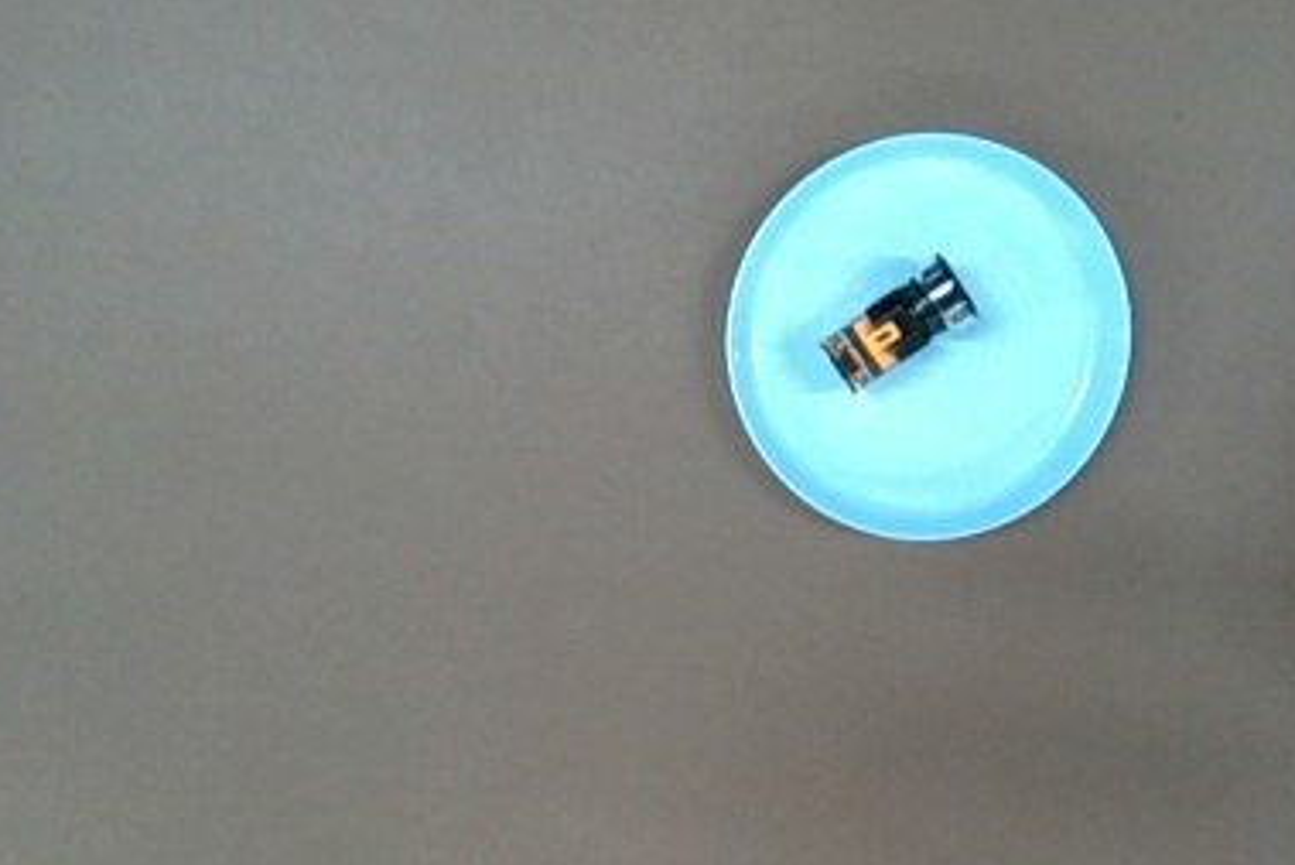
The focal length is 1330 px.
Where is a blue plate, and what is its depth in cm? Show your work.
Pixel: (972, 432)
Edge pixels: (929, 135), (929, 538)
Span in the image = 538 - 135 = 403 px
True span ≈ 18.4 cm
Depth = focal length × true span / span in the image = 1330 × 18.4 / 403 = 60.7 cm
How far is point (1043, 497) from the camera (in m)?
0.62
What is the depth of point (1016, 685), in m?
0.65
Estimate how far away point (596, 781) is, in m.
0.67
